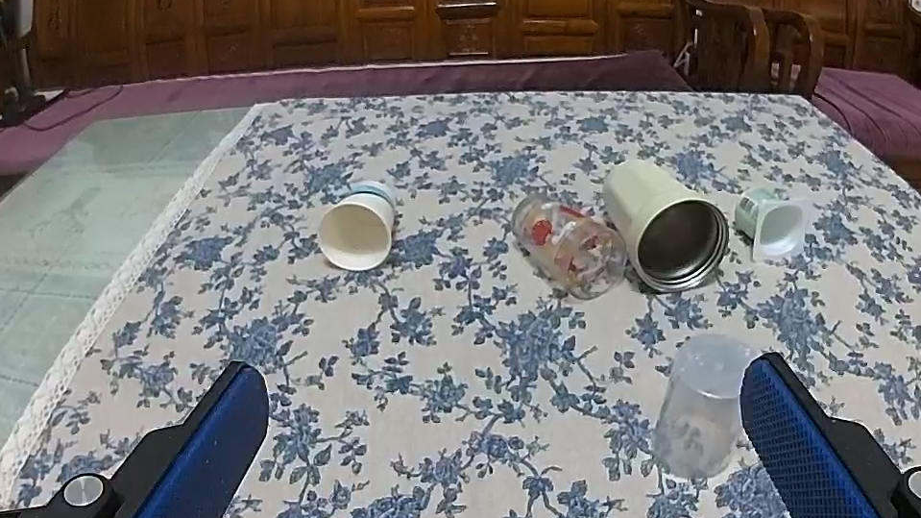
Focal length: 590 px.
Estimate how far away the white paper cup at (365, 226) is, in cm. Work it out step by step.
True span ~ 7.0 cm
Edge pixels: (320, 219), (393, 231)
Span in pixels = sqrt((393 - 320)**2 + (231 - 219)**2) = 74 px
Distance = focal length * true span / span in pixels = 590 * 7.0 / 74 = 55.8 cm
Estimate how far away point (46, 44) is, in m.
1.508
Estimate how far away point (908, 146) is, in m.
1.075
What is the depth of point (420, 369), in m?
0.434
